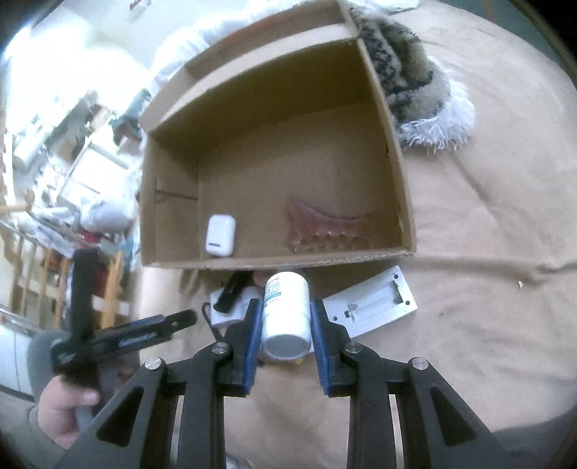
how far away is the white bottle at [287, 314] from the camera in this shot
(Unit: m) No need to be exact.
0.10 m
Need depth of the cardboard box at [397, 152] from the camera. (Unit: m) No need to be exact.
0.12 m
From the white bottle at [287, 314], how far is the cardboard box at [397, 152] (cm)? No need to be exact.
11 cm
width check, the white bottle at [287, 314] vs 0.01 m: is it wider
yes
